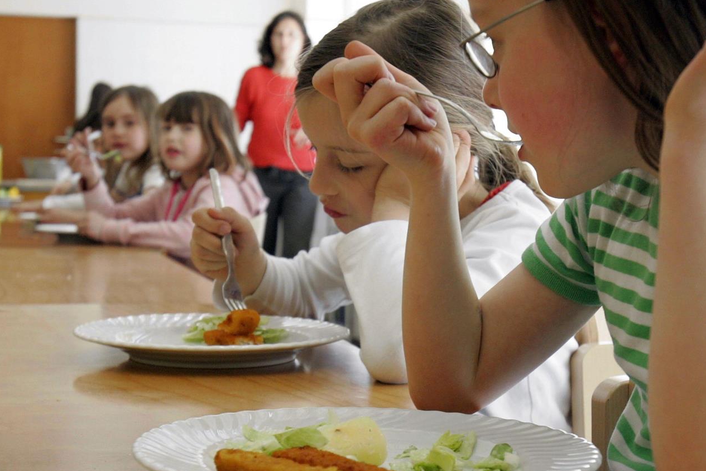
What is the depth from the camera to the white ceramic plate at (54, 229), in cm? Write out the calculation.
Edge pixels: (34, 228), (78, 229)
True size parallel to the image plane ≈ 12.9 cm
Apparent size = √((78 − 34)² + (229 − 228)²) = 44 px
Focal length ≈ 980 px
Depth = focal length × true size ÷ apparent size = 980 × 12.9 ÷ 44 = 287.3 cm
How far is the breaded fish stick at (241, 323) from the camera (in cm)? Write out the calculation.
Edge pixels: (218, 324), (259, 324)
True size parallel to the image plane ≈ 4.4 cm
Apparent size = 259 − 218 = 41 px
Depth = focal length × true size ÷ apparent size = 980 × 4.4 ÷ 41 = 105.2 cm
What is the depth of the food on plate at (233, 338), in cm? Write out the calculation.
Edge pixels: (203, 337), (262, 337)
True size parallel to the image plane ≈ 6.3 cm
Apparent size = 262 − 203 = 59 px
Depth = focal length × true size ÷ apparent size = 980 × 6.3 ÷ 59 = 104.6 cm
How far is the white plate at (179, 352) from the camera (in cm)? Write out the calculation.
Edge pixels: (76, 335), (349, 335)
True size parallel to the image plane ≈ 29.7 cm
Apparent size = 349 − 76 = 273 px
Depth = focal length × true size ÷ apparent size = 980 × 29.7 ÷ 273 = 106.6 cm
